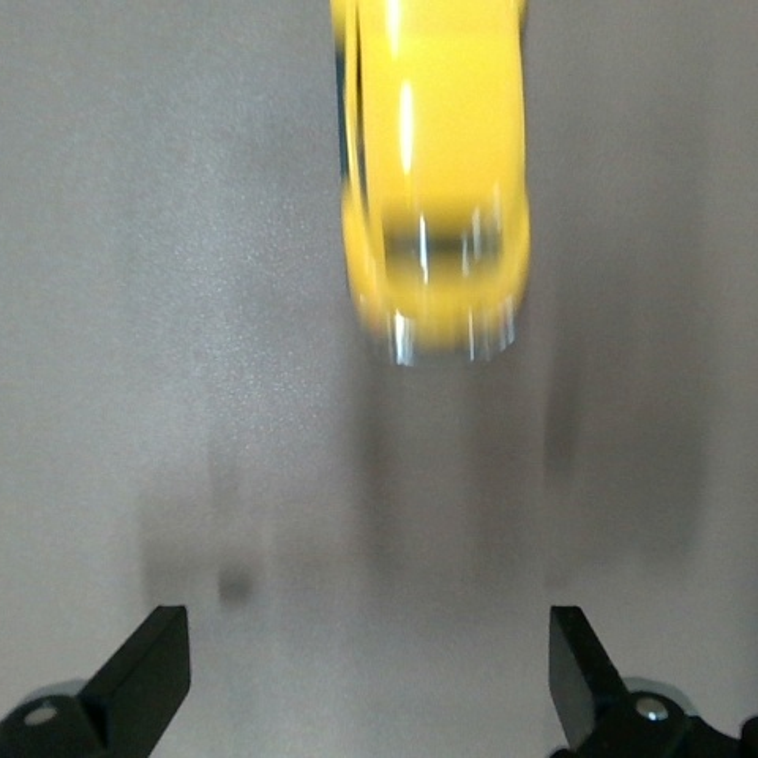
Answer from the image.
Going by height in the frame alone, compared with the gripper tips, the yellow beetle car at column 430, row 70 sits higher.
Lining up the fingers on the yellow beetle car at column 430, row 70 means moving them 14mm right and 127mm up.
